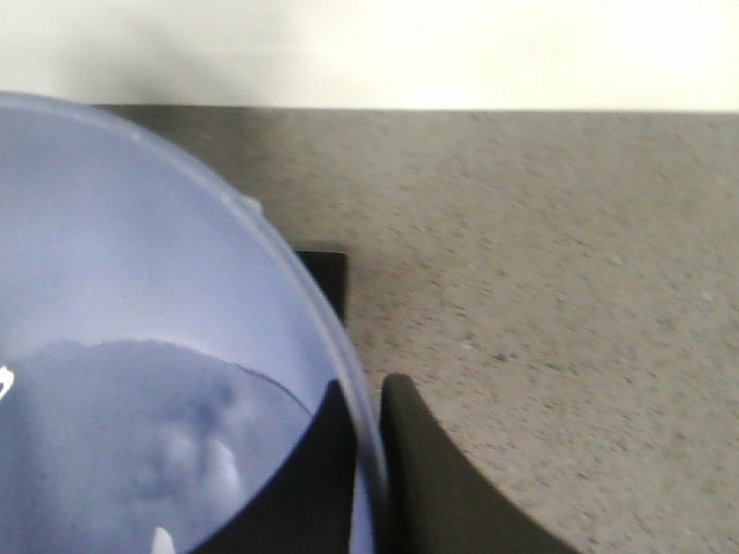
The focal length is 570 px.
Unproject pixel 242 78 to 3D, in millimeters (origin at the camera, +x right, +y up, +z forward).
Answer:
(-86, 134, 384)

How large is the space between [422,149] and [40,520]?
11.60 inches

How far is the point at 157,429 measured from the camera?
0.16 m

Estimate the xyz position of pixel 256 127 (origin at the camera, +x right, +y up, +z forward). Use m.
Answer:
(-0.078, 0.103, 0.389)

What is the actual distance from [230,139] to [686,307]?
304mm

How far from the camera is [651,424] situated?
30.2 centimetres

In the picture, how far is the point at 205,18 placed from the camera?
334 millimetres

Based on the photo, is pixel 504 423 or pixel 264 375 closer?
pixel 264 375

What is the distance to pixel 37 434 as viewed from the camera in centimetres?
16.0

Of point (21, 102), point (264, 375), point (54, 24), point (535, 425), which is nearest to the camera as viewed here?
point (21, 102)

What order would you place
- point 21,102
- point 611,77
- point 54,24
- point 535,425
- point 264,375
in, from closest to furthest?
point 21,102
point 264,375
point 535,425
point 54,24
point 611,77

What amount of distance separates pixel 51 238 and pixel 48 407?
4.8 centimetres

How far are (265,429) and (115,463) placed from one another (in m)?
0.04

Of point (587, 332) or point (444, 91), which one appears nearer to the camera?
point (587, 332)

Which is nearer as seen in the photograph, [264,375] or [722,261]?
[264,375]

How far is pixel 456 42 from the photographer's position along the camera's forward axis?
1.157 feet

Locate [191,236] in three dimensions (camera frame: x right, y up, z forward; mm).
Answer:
(-46, 11, 149)

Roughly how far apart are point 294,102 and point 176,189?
28.3 cm

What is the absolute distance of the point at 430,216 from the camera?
14.15 inches

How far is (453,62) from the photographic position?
0.37 m

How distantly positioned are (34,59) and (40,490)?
0.31m

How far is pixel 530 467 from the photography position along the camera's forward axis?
0.30 m

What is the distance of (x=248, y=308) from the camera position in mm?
155
